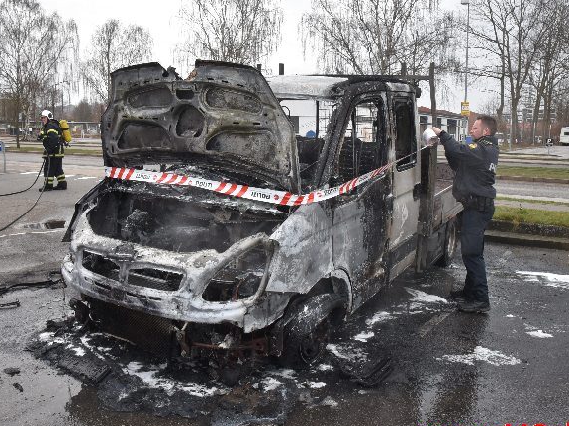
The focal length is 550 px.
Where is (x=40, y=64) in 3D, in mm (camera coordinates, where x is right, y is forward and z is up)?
(-18739, 42582, 11402)

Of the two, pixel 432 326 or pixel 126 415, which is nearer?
pixel 126 415

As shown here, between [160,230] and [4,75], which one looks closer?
[160,230]

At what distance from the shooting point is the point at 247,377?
388 centimetres

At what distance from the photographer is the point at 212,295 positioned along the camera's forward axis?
146 inches

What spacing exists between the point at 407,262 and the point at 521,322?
1210 millimetres

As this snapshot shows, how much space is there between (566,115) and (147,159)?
79580 millimetres

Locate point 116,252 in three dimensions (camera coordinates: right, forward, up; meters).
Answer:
(-1.15, 3.78, -0.27)

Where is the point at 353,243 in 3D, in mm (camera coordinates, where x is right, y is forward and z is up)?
(554, 4354, -244)

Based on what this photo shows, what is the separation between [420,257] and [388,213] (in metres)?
1.15

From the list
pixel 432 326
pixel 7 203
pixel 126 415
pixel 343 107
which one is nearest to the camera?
pixel 126 415

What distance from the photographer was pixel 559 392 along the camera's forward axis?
3810mm

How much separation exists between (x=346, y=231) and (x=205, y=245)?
3.60 ft

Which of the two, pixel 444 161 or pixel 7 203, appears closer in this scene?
pixel 444 161

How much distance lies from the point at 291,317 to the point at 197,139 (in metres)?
1.49

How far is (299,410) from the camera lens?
3545 mm

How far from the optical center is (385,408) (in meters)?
3.59

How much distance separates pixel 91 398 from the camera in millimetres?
3678

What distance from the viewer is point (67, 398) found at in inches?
145

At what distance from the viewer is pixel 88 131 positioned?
197ft

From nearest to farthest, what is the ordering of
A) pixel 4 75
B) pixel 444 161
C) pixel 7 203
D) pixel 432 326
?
pixel 432 326, pixel 444 161, pixel 7 203, pixel 4 75

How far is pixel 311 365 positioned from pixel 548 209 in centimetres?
775

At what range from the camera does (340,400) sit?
3667 millimetres
